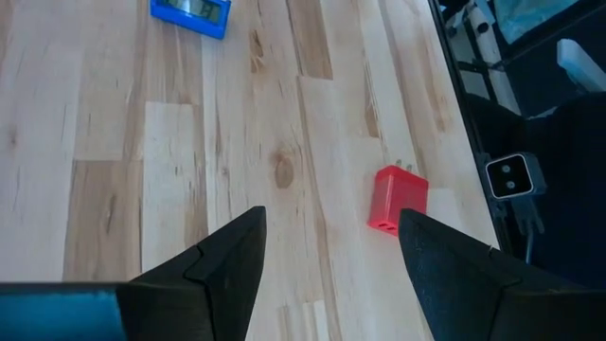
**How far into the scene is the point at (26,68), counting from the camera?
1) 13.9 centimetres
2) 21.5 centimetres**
2

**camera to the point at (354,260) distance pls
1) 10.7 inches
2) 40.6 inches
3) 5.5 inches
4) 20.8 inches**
1

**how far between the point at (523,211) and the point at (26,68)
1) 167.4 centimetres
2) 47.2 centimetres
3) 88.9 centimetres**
2

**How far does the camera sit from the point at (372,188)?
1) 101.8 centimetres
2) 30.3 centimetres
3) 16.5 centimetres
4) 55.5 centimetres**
2

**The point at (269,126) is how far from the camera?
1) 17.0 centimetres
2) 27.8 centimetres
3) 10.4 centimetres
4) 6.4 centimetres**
2

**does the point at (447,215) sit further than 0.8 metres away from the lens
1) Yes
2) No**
2

